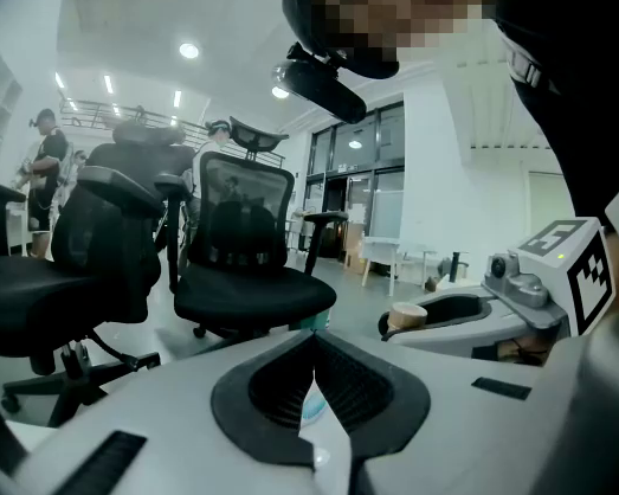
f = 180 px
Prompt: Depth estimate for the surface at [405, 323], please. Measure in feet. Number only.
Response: 0.4

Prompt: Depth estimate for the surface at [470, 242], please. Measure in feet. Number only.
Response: 8.4

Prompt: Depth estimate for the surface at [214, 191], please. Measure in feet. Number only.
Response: 2.6

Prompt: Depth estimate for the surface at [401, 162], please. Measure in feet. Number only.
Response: 12.0

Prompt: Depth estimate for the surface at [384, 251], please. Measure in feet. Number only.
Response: 7.7

